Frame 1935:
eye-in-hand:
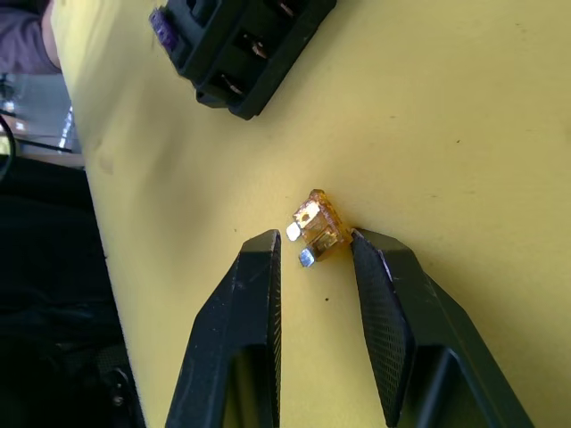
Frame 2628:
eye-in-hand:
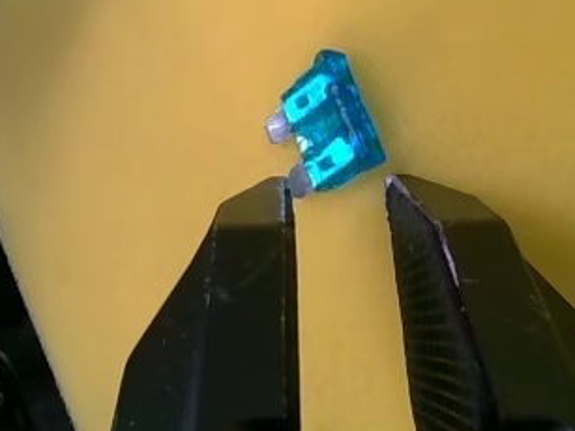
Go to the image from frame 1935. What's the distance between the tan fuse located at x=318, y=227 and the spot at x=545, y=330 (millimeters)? Close to 58 millimetres.
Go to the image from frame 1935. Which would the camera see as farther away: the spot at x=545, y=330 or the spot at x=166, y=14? That's the spot at x=166, y=14.
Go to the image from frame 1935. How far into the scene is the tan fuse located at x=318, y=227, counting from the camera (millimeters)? Its depth is about 103 millimetres.
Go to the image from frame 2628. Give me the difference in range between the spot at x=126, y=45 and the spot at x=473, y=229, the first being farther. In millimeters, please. by 80 millimetres
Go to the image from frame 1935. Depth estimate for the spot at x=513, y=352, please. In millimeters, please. Roughly 69 millimetres.
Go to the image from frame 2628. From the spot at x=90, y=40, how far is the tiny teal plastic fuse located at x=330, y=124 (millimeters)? Looks like 89 millimetres.
